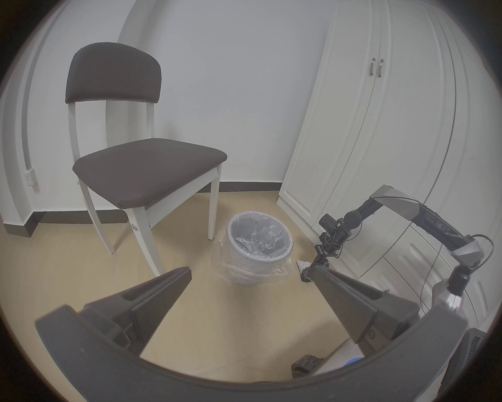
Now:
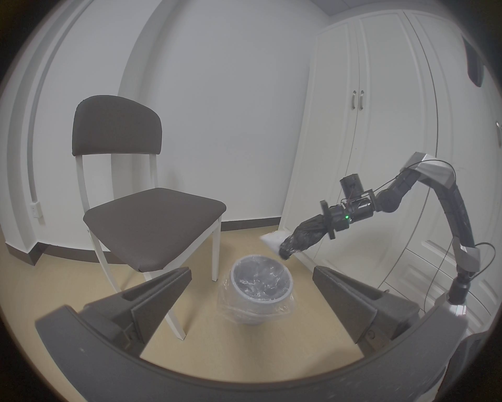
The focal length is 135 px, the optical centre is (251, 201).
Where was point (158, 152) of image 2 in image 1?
[157, 100]
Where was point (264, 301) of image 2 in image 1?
[261, 258]
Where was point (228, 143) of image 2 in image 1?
[232, 98]
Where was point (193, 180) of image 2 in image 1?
[193, 135]
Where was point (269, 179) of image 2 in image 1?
[274, 141]
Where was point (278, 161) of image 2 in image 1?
[284, 123]
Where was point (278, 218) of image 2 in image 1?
[279, 184]
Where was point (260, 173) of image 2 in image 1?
[264, 133]
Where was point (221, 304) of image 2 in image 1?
[216, 261]
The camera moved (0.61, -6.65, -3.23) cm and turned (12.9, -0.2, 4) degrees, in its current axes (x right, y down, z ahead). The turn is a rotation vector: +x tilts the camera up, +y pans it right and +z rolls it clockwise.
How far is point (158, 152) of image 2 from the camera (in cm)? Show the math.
Same point in image 1: (157, 100)
Lens distortion: too large to triangulate
Depth by eye ≈ 53.0 cm
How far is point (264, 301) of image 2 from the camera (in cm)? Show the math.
Same point in image 1: (261, 258)
Lens distortion: too large to triangulate
Depth by eye ≈ 35.2 cm
